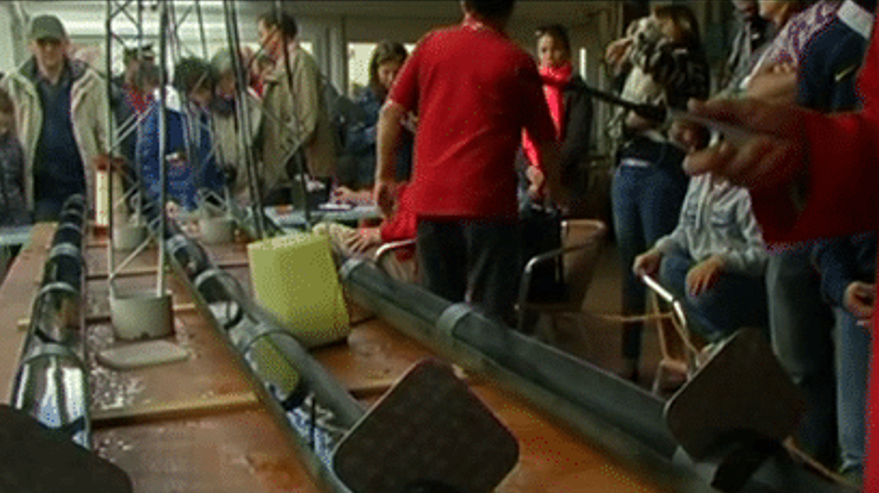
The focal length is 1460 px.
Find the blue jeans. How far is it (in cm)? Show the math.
Position in the image: (804, 345)
Opposite edges: (789, 248), (826, 463)
Apparent span = √((826 − 789)² + (463 − 248)²) = 218 px
True span ≈ 65.9 cm
Distance = focal length × true span / apparent span = 1460 × 65.9 / 218 = 441.3 cm
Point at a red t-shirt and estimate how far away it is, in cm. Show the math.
Position in the image: (470, 121)
Opposite edges: (464, 216), (475, 26)
Apparent span = √((475 − 464)² + (216 − 26)²) = 190 px
True span ≈ 60.0 cm
Distance = focal length × true span / apparent span = 1460 × 60.0 / 190 = 461.1 cm
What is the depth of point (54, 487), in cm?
195.0
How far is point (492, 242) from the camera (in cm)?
467.6
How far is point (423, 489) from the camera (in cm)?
197.7
